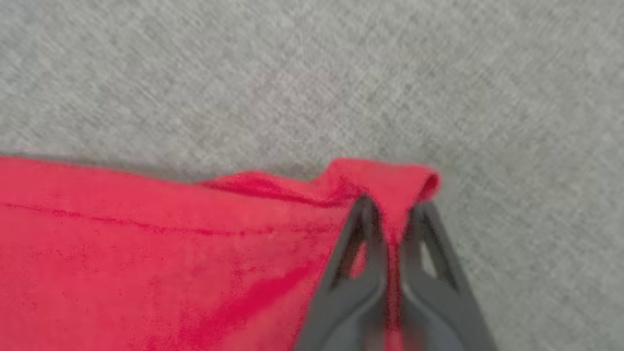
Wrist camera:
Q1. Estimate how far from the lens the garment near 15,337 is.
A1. 13.0 centimeters or so.

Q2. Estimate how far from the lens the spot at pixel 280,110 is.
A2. 13.0 centimeters or so.

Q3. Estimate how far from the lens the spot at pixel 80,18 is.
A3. 13.3 centimeters or so.

